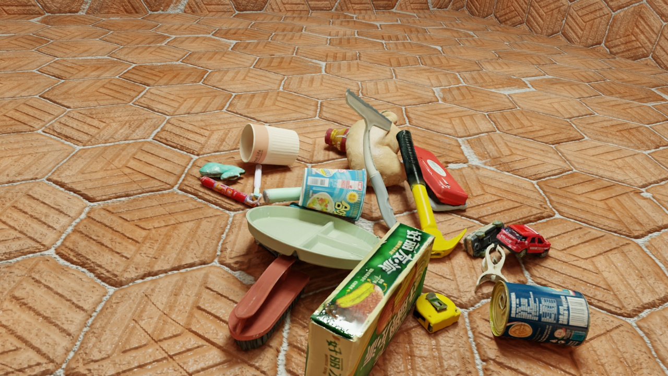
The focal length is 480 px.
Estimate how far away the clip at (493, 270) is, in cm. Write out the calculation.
Endpoints: (501, 246), (475, 290)
Actual span ≈ 8.1 cm
Span in the image = √((501 − 475)² + (290 − 246)²) = 51 px
Depth = focal length × actual span ÷ span in the image = 480 × 8.1 ÷ 51 = 76.2 cm
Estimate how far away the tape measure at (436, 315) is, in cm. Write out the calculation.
Endpoints: (420, 294), (450, 325)
Actual span ≈ 6.0 cm
Span in the image = √((450 − 420)² + (325 − 294)²) = 43 px
Depth = focal length × actual span ÷ span in the image = 480 × 6.0 ÷ 43 = 67.0 cm
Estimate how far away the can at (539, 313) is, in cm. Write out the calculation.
Endpoints: (489, 307), (589, 319)
Actual span ≈ 13.8 cm
Span in the image = √((589 − 489)² + (319 − 307)²) = 101 px
Depth = focal length × actual span ÷ span in the image = 480 × 13.8 ÷ 101 = 65.6 cm
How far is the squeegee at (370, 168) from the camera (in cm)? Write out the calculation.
Endpoints: (349, 90), (389, 228)
Actual span ≈ 26.4 cm
Span in the image = √((389 − 349)² + (228 − 90)²) = 144 px
Depth = focal length × actual span ÷ span in the image = 480 × 26.4 ÷ 144 = 88.0 cm
